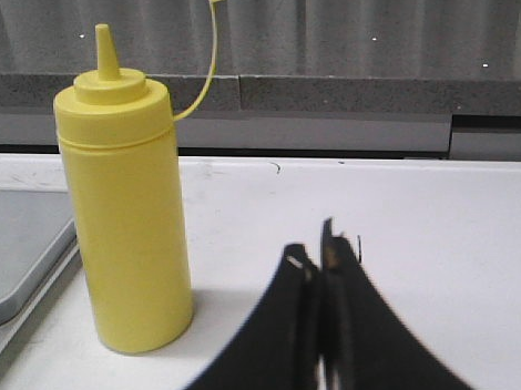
The length of the bottle at pixel [113, 117] is about 20.3 centimeters.
